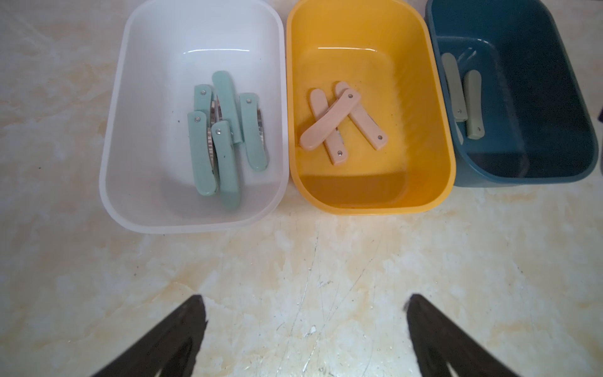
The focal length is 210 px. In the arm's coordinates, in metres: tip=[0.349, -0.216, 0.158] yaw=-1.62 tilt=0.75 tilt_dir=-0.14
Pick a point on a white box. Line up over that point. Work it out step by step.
White box: at (111, 130)
Where the gripper would land: (292, 272)
Offset right in the image ≈ -0.168 m
Offset up in the image ≈ 0.121 m
Image right, in the arm's axes = (cos(yaw), sin(yaw)) = (cos(-1.62), sin(-1.62)) = (-0.049, -0.999)
Image up, in the arm's axes = (-sin(yaw), cos(yaw)) = (0.999, -0.049)
Move = offset right × image right + offset up × image up = -0.168 × (-0.049, -0.999) + 0.121 × (0.999, -0.049) = (0.129, 0.162) m
Target = tip + move = (0.349, -0.216) + (0.129, 0.162) = (0.478, -0.054) m
Distance to move = √(0.129² + 0.162²) = 0.207 m
Lined up before the move (within 0.02 m)? 0.207 ≥ 0.02, so no
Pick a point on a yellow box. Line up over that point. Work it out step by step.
Yellow box: at (424, 114)
Where the gripper would land: (292, 272)
Offset right in the image ≈ 0.148 m
Offset up in the image ≈ 0.163 m
Image right, in the arm's axes = (cos(yaw), sin(yaw)) = (cos(-1.62), sin(-1.62)) = (-0.049, -0.999)
Image up, in the arm's axes = (-sin(yaw), cos(yaw)) = (0.999, -0.049)
Move = offset right × image right + offset up × image up = 0.148 × (-0.049, -0.999) + 0.163 × (0.999, -0.049) = (0.156, -0.156) m
Target = tip + move = (0.349, -0.216) + (0.156, -0.156) = (0.505, -0.372) m
Distance to move = √(0.156² + (-0.156)²) = 0.221 m
Lined up before the move (within 0.02 m)? 0.221 ≥ 0.02, so no
